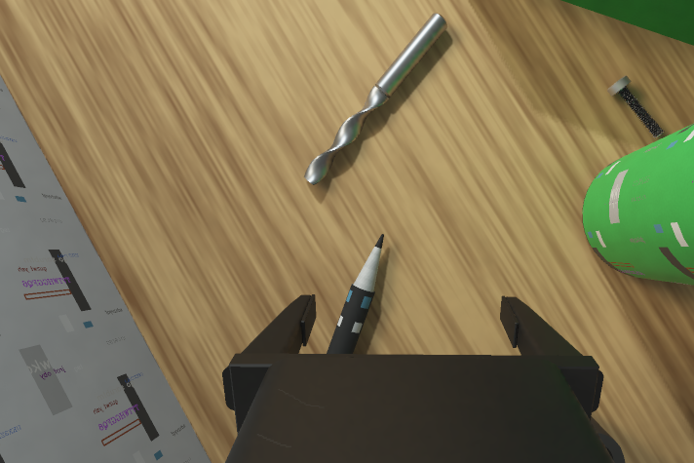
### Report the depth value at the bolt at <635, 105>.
About 0.240 m.

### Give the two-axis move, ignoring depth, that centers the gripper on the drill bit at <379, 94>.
Left: 0.014 m, up: 0.077 m.

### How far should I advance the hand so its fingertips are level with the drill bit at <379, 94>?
About 0.101 m.

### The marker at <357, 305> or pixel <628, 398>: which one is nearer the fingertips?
The marker at <357, 305>.

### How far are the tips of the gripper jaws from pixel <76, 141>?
About 0.228 m.

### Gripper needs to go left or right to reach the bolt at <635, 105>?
Right.

